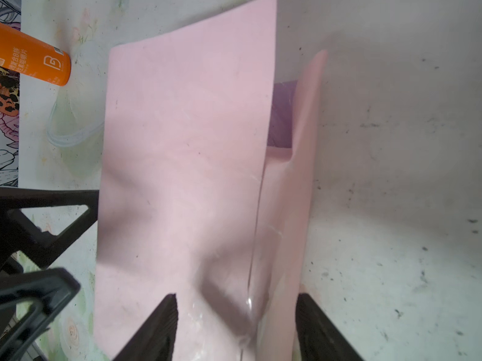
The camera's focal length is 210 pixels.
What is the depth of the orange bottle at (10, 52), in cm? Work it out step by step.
True size: about 5.3 cm
Opposite edges: (4, 68), (19, 31)
Size in the image = sqrt((19 - 4)^2 + (68 - 31)^2) = 40 px
Depth = focal length * true size / size in the image = 210 * 5.3 / 40 = 27.8 cm
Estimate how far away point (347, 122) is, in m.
0.14
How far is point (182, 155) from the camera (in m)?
0.11
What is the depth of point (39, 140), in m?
0.41
